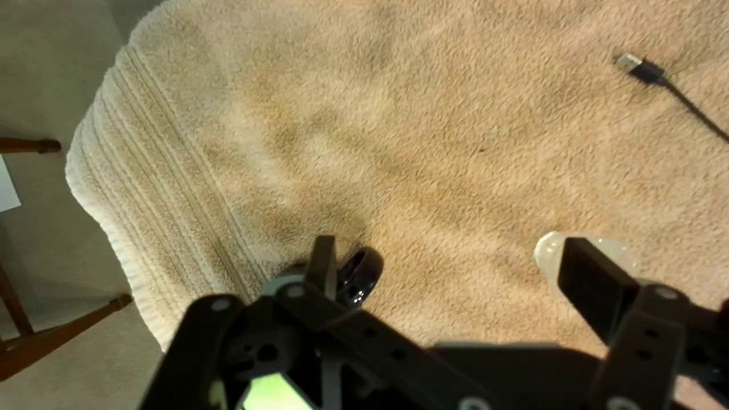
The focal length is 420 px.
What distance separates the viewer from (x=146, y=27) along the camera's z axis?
0.323m

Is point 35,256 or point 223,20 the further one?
point 35,256

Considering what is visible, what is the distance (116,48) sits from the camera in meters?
1.085

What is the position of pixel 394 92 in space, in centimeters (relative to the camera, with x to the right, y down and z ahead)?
(2.1, -8.8, 32.3)

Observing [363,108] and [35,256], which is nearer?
[363,108]

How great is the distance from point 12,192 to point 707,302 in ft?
4.901

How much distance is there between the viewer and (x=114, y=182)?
33.8 cm

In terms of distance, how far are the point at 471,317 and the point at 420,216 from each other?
9.3cm

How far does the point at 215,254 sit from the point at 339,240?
10.2 centimetres

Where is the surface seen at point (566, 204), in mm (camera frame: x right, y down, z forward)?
(157, -2, 329)

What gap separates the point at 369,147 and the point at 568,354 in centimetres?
25.0

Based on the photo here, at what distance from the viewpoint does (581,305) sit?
5.63 inches

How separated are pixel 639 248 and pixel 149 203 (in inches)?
15.57

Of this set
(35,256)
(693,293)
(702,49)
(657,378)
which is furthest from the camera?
(35,256)

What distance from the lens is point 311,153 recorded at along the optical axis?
329mm

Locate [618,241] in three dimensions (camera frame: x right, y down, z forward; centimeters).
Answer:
(19.9, 2.7, 33.1)

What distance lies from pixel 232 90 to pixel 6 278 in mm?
1116

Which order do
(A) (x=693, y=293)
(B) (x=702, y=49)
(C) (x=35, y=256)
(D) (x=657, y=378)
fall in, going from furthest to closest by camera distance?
(C) (x=35, y=256) → (A) (x=693, y=293) → (B) (x=702, y=49) → (D) (x=657, y=378)

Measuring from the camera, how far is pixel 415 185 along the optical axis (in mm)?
328

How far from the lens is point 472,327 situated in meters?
0.339

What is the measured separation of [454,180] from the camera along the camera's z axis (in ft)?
1.086

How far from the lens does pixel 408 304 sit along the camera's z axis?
0.341m
